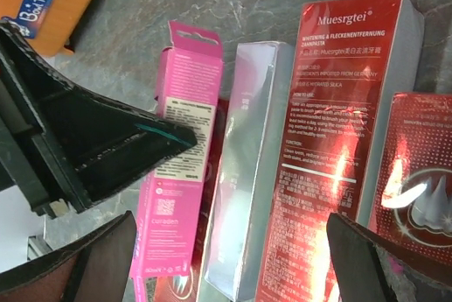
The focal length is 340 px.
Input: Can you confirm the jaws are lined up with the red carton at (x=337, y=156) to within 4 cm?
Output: Nope
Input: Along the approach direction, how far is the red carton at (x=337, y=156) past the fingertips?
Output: The red carton at (x=337, y=156) is 4.2 cm ahead.
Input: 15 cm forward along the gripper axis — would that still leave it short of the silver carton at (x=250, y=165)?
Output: Nope
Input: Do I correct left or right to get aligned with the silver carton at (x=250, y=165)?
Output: From what I can see, right.
